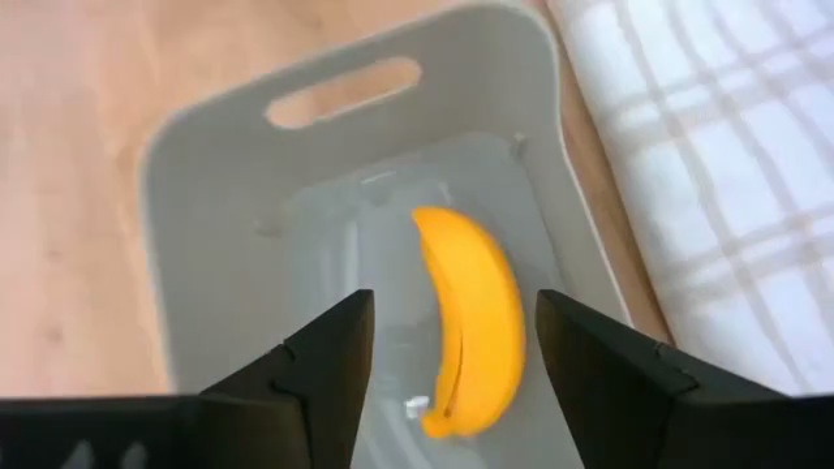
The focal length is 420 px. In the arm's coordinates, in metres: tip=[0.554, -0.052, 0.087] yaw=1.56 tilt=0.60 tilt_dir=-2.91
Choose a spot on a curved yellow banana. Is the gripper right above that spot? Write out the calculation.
Curved yellow banana: pixel (482, 313)
Spot straight below the gripper: (469, 319)
Error right in the picture: about 0.005 m
Error up in the picture: about 0.003 m
Picture right, in the arm's axes = (cos(yaw), sin(yaw)) = (cos(1.56), sin(1.56)) = (0.011, 1.000)
Picture up, in the arm's axes = (-sin(yaw), cos(yaw)) = (-1.000, 0.011)
Move = error right * picture right + error up * picture up = 0.005 * (0.011, 1.000) + 0.003 * (-1.000, 0.011) = (-0.003, 0.005) m
Goal = tip + move = (0.554, -0.052) + (-0.003, 0.005) = (0.551, -0.047) m
Distance to move = sqrt((-0.003)^2 + 0.005^2) = 0.006 m
Lined up (within 0.02 m)? 0.006 < 0.02, so yes
